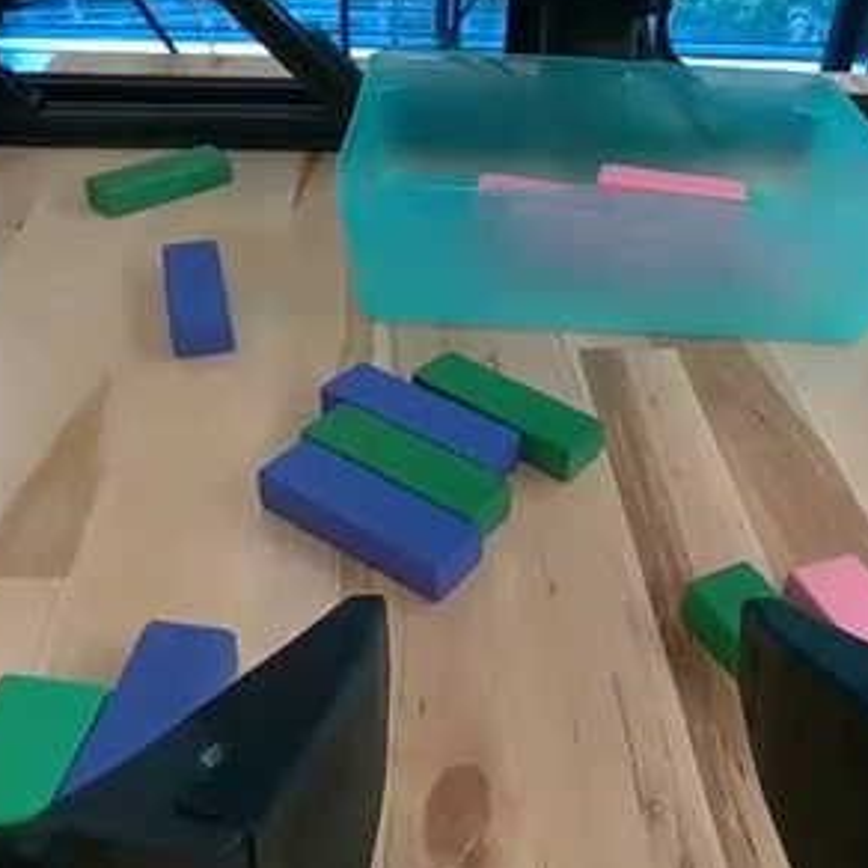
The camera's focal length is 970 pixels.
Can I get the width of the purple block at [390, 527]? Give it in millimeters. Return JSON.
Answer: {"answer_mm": 27}
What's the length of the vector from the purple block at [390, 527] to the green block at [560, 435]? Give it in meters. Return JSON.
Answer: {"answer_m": 0.078}
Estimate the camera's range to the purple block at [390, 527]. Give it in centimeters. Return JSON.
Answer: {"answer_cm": 30.6}
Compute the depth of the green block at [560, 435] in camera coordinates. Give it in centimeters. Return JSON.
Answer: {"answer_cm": 35.0}
